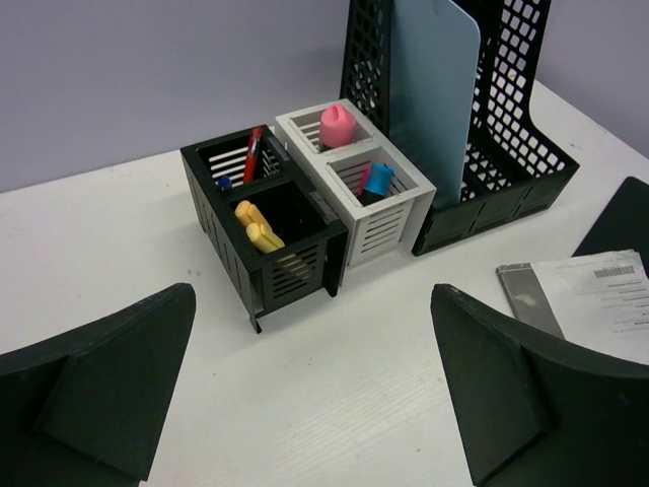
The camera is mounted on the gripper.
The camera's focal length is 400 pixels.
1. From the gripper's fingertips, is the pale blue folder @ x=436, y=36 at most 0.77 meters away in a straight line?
yes
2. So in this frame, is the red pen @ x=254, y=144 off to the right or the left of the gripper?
left
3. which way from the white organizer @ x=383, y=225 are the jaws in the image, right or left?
left
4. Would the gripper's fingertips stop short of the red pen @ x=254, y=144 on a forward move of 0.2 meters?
yes
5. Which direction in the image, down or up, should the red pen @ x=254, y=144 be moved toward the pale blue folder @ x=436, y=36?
up
